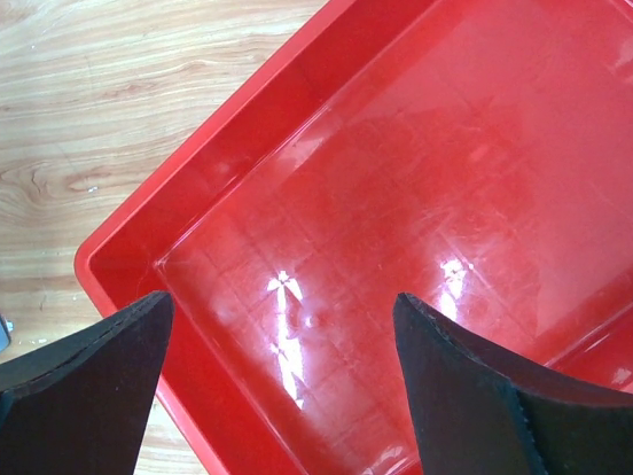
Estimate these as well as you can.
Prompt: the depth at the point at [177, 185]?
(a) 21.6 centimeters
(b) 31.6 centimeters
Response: b

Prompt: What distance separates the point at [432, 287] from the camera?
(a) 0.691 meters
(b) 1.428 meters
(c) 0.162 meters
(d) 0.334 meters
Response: d

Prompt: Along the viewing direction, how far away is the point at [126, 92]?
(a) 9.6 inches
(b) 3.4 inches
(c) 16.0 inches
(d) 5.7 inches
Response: c

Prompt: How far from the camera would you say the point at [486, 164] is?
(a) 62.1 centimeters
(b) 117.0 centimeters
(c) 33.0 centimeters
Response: c

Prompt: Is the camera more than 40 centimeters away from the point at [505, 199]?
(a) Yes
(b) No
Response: b

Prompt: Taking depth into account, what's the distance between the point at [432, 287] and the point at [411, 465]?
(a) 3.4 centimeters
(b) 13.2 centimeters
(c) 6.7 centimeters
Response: b

